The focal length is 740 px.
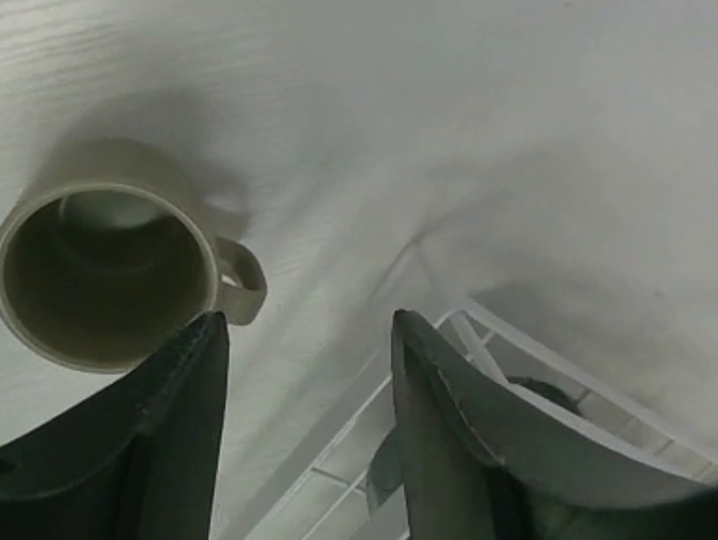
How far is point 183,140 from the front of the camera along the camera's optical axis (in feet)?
0.810

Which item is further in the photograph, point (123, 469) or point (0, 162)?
point (0, 162)

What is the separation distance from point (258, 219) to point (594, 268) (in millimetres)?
141

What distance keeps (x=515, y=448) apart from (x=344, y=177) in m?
0.193

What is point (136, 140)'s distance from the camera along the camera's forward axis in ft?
0.798

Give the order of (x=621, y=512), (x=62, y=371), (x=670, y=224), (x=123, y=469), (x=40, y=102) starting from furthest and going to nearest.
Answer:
(x=670, y=224), (x=62, y=371), (x=40, y=102), (x=123, y=469), (x=621, y=512)

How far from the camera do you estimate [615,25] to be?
0.259 meters

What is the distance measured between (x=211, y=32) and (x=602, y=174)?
0.515 feet

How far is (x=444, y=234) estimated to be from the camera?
0.942 feet

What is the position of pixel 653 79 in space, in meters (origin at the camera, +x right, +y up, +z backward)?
(0.107, 0.070, -0.273)

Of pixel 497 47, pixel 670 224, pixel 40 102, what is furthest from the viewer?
pixel 670 224

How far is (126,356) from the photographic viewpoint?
224mm

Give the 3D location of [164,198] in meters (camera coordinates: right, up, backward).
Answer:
(-0.055, 0.020, -0.205)

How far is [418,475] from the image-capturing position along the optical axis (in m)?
0.109

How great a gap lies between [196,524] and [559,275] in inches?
9.01

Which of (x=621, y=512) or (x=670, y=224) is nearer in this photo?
(x=621, y=512)

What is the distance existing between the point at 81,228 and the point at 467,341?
0.135 metres

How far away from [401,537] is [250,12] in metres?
0.165

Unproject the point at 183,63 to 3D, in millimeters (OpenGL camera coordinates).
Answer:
(-58, 68, -234)

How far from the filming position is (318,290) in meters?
0.288

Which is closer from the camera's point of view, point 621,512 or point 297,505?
point 621,512

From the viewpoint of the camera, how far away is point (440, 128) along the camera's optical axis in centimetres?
26.5

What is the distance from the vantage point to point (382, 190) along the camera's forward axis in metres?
0.272
